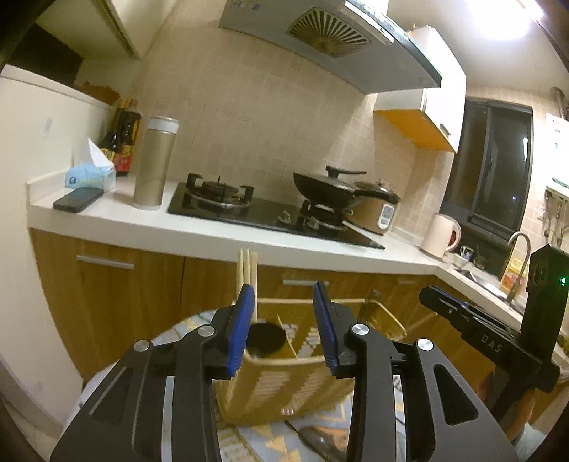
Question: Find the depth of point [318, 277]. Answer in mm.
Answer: 557 millimetres.

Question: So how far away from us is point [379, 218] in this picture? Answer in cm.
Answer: 102.6 centimetres.

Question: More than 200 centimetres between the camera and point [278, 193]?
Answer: No.

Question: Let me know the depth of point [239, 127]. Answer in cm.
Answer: 86.3 centimetres.

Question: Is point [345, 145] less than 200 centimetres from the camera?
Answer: Yes.

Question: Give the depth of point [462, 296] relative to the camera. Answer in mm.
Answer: 714 millimetres.

